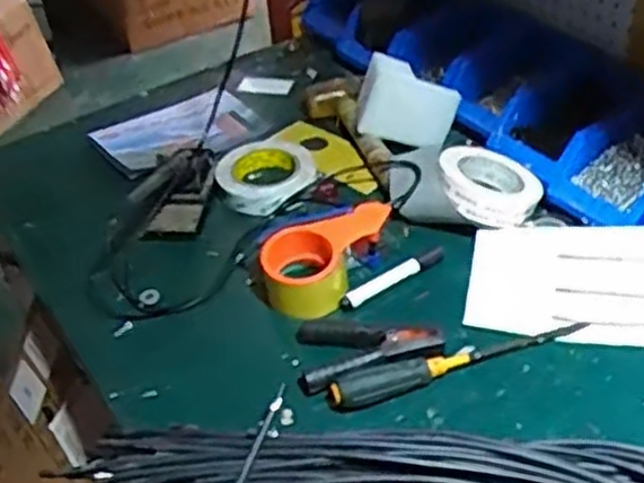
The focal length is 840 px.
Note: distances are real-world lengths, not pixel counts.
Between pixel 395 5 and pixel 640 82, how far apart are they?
0.34m

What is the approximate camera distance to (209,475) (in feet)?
2.29

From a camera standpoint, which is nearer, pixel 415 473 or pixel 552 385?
pixel 415 473

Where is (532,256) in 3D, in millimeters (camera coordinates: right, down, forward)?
(222, 16, 880)

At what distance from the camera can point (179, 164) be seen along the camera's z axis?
0.96m

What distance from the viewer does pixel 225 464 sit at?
2.292 ft

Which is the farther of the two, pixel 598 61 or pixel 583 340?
pixel 598 61

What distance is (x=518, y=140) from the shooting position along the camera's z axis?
1.00 meters

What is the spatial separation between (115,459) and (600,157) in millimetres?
603

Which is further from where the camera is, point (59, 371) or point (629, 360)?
point (59, 371)

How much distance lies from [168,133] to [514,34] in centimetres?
48.2

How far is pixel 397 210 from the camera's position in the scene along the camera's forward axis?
930mm

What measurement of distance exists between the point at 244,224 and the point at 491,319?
0.31m

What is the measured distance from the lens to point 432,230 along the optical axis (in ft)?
3.04

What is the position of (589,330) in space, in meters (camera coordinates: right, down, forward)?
(0.260, 0.086, 0.808)

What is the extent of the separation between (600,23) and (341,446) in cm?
65.2

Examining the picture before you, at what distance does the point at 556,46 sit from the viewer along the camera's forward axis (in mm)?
1072

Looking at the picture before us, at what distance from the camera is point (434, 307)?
0.86 meters

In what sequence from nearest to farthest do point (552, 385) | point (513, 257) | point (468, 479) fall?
point (468, 479), point (552, 385), point (513, 257)

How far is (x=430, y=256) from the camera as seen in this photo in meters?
0.90

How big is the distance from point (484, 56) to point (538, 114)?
0.337ft

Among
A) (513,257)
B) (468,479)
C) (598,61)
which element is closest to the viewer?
(468,479)

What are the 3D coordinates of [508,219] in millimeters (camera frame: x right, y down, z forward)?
(201, -24, 905)
